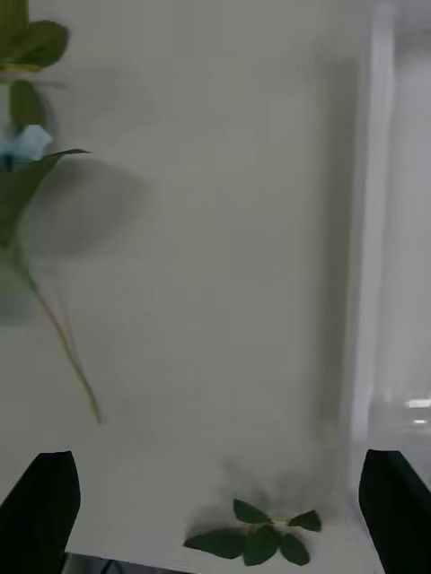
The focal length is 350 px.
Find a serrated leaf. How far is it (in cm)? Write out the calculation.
Location: (224, 543)
Edges: (188, 538), (243, 545)
Span in the image = √((243 − 188)² + (545 − 538)²) = 55 px
Physical span ≈ 5.8 cm
Depth = focal length × physical span / span in the image = 350 × 5.8 / 55 = 36.9 cm
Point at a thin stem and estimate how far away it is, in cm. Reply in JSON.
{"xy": [33, 288], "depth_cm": 33.2}
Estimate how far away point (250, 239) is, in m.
0.283
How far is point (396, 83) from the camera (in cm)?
23.8
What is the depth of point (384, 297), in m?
0.269
